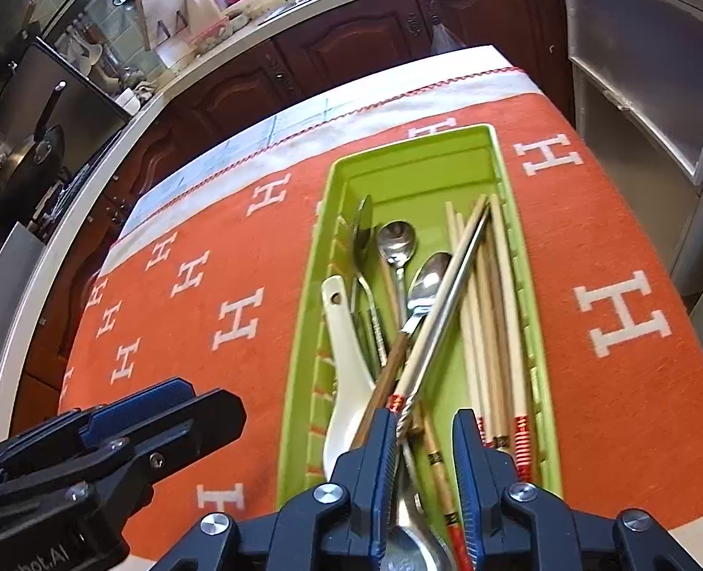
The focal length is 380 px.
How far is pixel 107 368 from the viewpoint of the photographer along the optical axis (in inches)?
14.04

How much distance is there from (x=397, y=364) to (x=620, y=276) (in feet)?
0.448

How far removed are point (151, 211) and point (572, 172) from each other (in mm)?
586

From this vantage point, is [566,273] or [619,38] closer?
[566,273]

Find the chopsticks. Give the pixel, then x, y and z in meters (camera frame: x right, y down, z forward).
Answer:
[488,327], at (0.070, 0.021, 0.182)

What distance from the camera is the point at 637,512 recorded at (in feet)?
0.165

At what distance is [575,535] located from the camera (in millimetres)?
50

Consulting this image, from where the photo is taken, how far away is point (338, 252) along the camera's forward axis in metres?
0.233

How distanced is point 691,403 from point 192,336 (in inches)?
13.95

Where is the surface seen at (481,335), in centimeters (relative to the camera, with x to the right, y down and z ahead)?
(6.7, 2.5, 18.4)

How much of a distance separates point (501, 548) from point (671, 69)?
27.83 inches

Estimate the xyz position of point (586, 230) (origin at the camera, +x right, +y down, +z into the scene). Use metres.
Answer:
(0.144, -0.039, 0.198)

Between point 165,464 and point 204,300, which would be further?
point 204,300

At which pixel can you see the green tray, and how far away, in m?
(406,169), 0.261 m

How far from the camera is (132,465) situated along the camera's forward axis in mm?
86

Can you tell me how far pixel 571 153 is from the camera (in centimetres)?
24.0

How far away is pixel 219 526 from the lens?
0.065 meters

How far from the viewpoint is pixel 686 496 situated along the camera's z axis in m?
0.095

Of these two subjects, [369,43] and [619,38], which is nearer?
[619,38]
